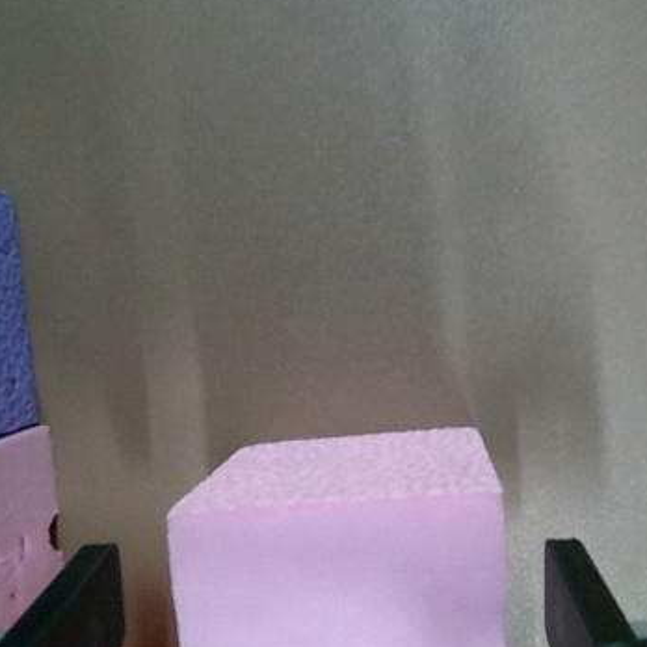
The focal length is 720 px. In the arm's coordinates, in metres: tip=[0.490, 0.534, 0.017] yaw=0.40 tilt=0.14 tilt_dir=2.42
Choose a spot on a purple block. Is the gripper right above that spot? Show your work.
Purple block: at (337, 564)
Going straight down, the gripper lands at: (334, 549)
Gap right in the image ~ 0.006 m
Gap up in the image ~ 0.012 m (measured parallel to the ground, though from here the point appears below the landing spot)
Image right, in the arm's axes = (cos(yaw), sin(yaw)) = (cos(0.40), sin(0.40)) = (0.921, 0.389)
Image up, in the arm's axes = (-sin(yaw), cos(yaw)) = (-0.389, 0.921)
Move = gap right * image right + gap up * image up = 0.006 * (0.921, 0.389) + 0.012 * (-0.389, 0.921) = (0.001, 0.013) m
New position = tip + move = (0.490, 0.534) + (0.001, 0.013) = (0.491, 0.547) m
Length of the move = sqrt(0.001**2 + 0.013**2) = 0.013 m
Lined up (within 0.02 m)? 0.013 < 0.02, so yes
